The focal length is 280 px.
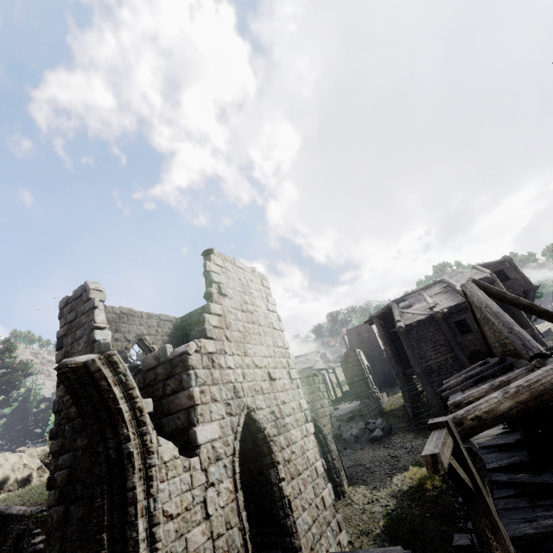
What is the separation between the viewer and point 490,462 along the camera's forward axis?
9.91m

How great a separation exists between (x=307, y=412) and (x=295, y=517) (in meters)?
3.51

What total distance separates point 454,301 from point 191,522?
19.4 meters

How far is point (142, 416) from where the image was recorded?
5.05 meters

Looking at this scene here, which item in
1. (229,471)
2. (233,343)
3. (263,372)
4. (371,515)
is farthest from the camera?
(371,515)

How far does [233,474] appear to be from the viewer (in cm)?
645

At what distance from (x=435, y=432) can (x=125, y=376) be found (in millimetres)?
5180

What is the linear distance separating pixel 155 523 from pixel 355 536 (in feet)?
31.4

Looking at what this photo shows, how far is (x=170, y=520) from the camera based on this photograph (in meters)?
4.88

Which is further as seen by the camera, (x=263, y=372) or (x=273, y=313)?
(x=273, y=313)

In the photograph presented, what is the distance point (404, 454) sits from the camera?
15602mm

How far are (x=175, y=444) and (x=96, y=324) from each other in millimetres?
5209

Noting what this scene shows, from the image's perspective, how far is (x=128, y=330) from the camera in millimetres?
12188

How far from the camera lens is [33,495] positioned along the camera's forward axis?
14.1 m

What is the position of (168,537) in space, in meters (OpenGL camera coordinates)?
(-1.84, -4.48, -4.73)

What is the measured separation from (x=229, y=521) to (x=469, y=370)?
13.4 metres

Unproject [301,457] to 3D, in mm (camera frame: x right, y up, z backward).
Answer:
(848, -6025, -9203)

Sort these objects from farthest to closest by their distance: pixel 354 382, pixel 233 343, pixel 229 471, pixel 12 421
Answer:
pixel 12 421
pixel 354 382
pixel 233 343
pixel 229 471

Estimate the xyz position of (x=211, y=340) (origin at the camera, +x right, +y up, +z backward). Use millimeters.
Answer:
(-1874, -1824, -7941)

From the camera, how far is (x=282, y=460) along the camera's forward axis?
823 cm

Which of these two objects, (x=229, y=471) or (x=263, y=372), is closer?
(x=229, y=471)

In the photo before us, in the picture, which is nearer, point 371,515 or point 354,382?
point 371,515

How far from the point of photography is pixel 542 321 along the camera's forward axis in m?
52.5
